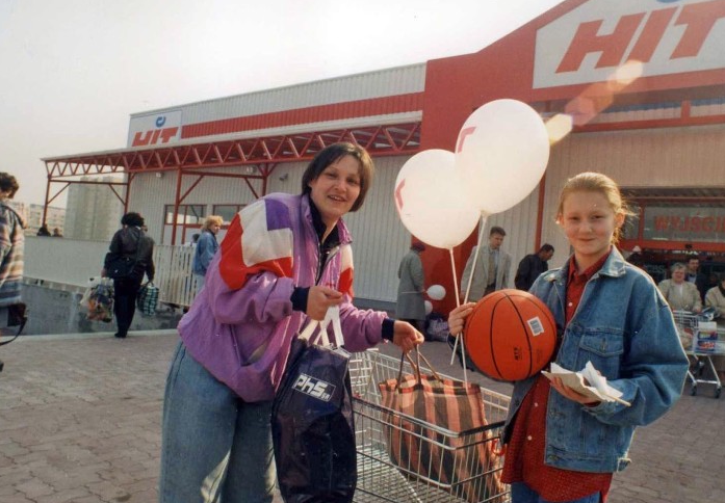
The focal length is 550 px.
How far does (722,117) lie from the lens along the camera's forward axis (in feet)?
29.7

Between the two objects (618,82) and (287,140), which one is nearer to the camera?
(618,82)

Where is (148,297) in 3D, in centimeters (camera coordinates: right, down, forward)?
(-390, 85, 1010)

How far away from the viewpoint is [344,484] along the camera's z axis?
180 cm

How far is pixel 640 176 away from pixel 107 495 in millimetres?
10126

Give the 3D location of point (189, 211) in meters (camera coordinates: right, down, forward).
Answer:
(-6.05, -1.40, 19.41)

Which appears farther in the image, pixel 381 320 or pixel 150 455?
pixel 150 455

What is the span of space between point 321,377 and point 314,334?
0.17 metres

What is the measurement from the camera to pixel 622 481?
13.9ft

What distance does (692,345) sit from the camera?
7695mm

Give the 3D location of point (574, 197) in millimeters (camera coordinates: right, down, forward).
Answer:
(739, -186, 1898)

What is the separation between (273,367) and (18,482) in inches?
104

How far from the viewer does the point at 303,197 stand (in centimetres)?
204

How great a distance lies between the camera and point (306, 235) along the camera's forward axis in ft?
6.56

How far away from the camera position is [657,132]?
10.1 meters

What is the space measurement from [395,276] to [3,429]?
32.1 ft

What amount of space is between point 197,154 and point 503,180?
15.1m

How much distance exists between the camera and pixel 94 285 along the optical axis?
381 inches

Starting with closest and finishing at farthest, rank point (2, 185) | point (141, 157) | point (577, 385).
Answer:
point (577, 385) < point (2, 185) < point (141, 157)

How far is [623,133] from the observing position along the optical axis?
10479mm

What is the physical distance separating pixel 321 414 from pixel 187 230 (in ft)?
61.1

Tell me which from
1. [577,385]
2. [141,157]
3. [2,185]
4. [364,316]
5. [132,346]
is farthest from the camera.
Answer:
[141,157]

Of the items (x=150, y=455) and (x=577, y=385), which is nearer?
(x=577, y=385)
